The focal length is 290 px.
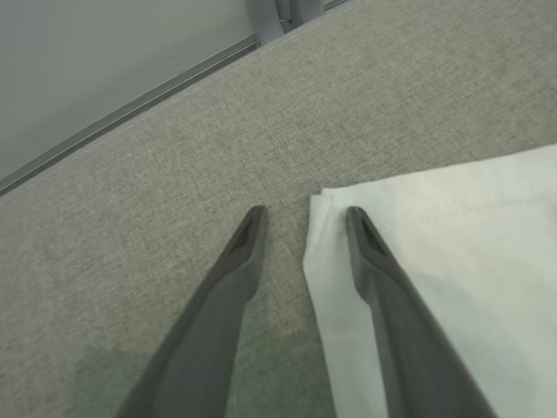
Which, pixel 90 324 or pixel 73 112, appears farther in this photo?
pixel 73 112

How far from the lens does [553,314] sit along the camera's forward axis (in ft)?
0.270

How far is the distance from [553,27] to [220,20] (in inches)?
15.17

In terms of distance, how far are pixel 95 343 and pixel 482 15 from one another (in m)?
0.201

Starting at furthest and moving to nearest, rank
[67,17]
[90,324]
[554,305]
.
1. [67,17]
2. [90,324]
3. [554,305]

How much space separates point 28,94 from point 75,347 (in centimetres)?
36.3

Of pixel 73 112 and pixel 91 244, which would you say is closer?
pixel 91 244

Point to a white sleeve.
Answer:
(506, 231)

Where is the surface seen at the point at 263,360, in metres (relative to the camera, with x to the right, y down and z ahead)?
(-0.005, 0.048, 0.091)

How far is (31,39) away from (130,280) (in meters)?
0.348

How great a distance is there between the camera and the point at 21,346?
106 mm

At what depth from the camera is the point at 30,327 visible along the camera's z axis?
10.7 centimetres

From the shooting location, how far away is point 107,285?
0.348ft

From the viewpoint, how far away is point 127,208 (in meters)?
0.114

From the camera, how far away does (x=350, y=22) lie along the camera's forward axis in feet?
0.407

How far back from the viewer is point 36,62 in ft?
1.037

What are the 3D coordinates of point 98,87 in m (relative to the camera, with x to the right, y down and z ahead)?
(-0.217, -0.147, 0.346)

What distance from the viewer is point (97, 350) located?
0.330 feet
